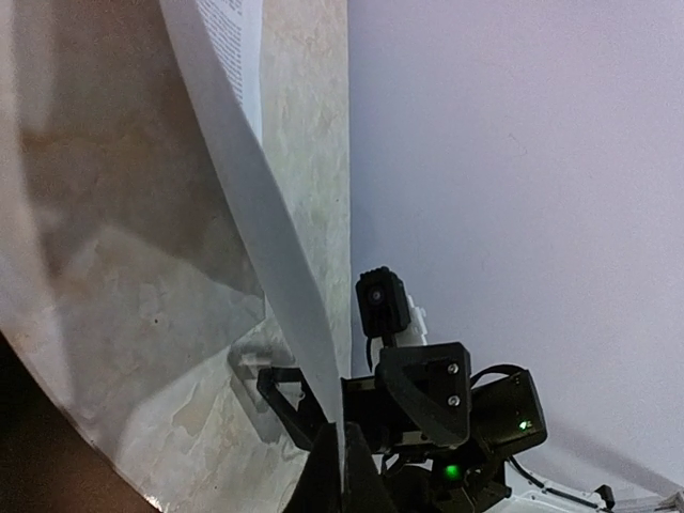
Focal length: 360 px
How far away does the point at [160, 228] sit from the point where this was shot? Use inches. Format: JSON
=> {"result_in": 6}
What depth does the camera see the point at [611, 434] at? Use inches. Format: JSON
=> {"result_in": 18}
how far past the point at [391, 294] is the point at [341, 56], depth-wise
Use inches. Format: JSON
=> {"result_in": 6}
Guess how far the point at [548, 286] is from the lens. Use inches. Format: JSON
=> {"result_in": 18}
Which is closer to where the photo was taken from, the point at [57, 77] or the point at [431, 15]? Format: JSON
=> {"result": "point at [57, 77]"}
